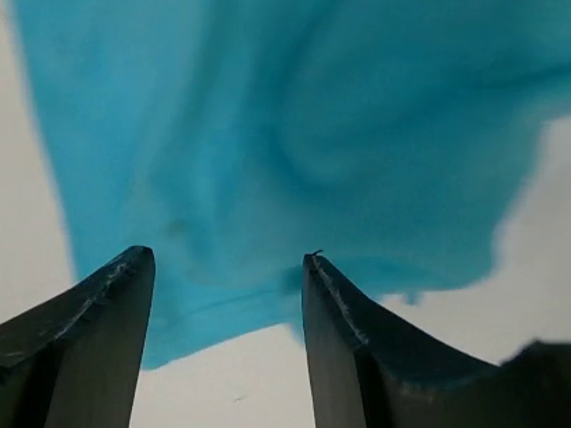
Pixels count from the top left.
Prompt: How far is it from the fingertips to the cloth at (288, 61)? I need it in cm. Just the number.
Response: 10

